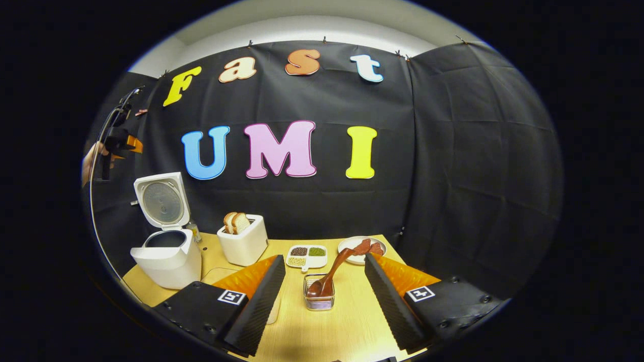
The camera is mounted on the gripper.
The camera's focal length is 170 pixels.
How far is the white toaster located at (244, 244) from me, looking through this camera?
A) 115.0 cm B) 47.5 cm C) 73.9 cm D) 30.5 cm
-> B)
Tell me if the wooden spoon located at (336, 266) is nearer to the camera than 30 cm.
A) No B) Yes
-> A)
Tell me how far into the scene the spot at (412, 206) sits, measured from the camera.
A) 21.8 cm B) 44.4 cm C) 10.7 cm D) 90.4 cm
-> D)
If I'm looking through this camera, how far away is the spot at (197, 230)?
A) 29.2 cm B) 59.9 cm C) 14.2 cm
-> B)
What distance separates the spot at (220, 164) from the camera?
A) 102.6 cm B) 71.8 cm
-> B)
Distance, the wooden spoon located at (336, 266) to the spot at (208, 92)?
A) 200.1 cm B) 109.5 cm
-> B)
